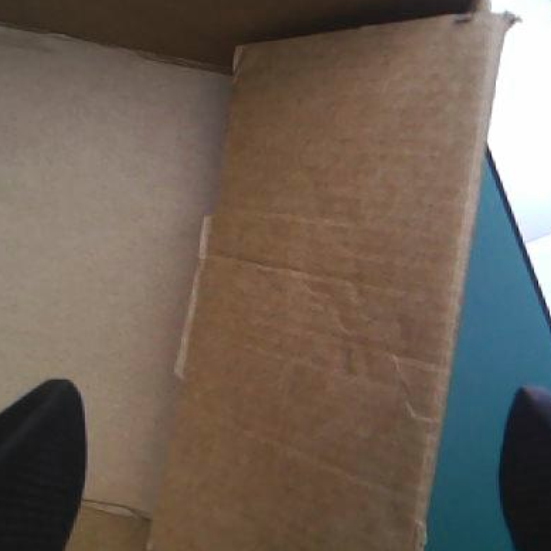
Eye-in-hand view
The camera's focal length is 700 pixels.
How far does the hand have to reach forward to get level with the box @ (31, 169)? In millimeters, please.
167 millimeters
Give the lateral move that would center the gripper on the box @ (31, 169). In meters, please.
0.102 meters left
